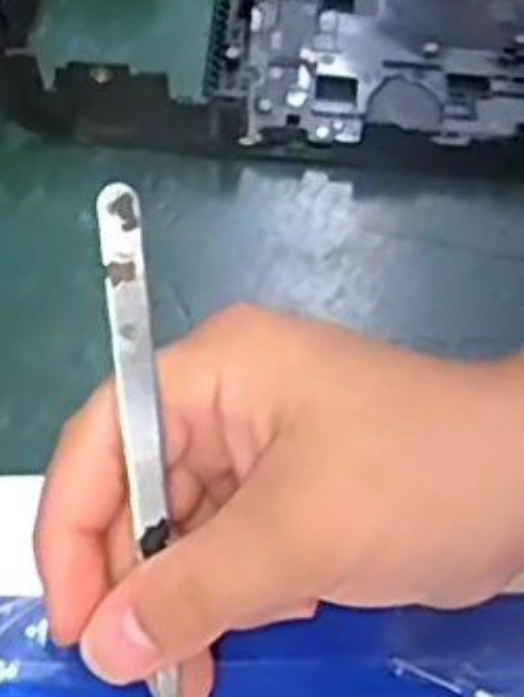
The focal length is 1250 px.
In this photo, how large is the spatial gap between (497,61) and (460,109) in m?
0.023

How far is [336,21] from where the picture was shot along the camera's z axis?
1.250 feet

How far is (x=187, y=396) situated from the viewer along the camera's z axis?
254 mm

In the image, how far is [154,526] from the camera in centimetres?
25.9

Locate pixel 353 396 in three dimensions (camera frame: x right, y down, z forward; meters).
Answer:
(0.018, 0.009, 0.247)

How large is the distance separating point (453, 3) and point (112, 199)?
0.185m

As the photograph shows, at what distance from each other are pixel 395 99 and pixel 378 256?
5.3 cm

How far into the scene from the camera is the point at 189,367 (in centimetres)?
25.4

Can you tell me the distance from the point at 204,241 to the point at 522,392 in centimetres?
12.3

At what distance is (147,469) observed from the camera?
0.256 m

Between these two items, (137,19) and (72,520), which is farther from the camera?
(137,19)

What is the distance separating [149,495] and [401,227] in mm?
136

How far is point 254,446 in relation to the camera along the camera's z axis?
0.821ft

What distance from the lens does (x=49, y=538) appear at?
0.256 metres

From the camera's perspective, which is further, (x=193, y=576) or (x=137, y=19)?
(x=137, y=19)

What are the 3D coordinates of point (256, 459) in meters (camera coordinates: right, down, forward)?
(-0.001, 0.022, 0.251)

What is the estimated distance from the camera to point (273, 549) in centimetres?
23.9

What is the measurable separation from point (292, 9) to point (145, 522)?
7.58 inches

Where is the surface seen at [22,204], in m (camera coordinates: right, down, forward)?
(-0.070, -0.042, 0.360)

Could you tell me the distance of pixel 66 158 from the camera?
36.3 cm
